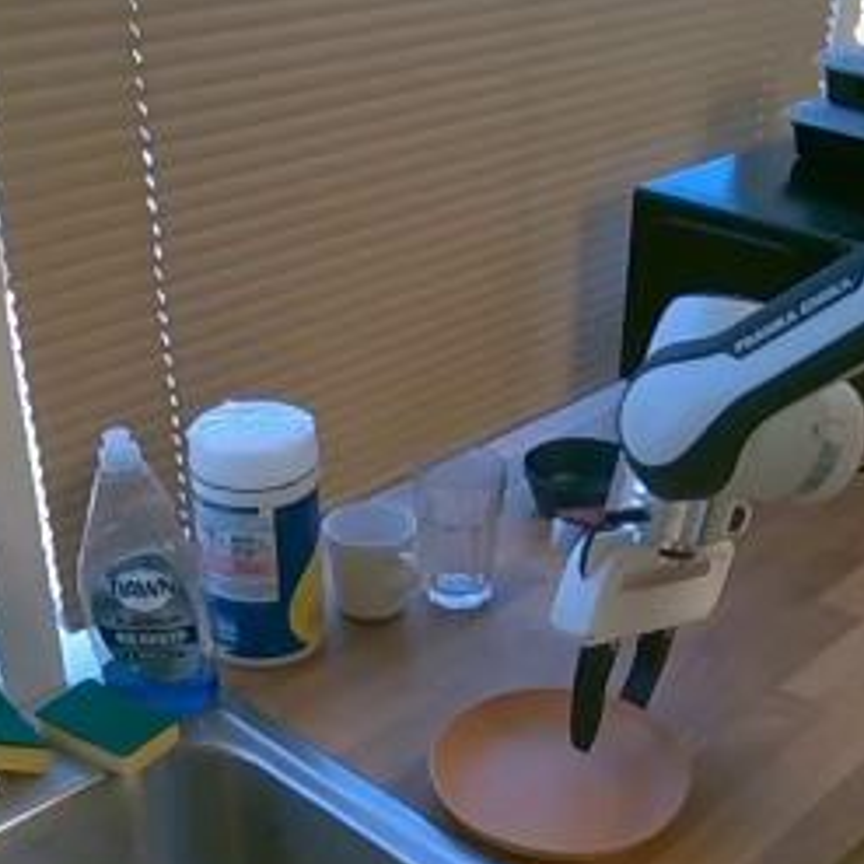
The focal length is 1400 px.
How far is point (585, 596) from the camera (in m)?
0.99
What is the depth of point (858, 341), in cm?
79.1
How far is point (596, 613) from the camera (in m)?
0.99
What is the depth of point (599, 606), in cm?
98.8
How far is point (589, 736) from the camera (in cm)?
106.2
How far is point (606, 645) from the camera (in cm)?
103.2
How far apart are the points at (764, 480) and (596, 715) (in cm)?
24.2
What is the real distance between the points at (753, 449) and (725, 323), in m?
0.14
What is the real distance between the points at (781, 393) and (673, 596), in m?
0.27
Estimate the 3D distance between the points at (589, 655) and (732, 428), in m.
0.25
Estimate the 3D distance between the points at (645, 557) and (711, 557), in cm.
11.5
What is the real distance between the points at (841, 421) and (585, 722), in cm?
29.4
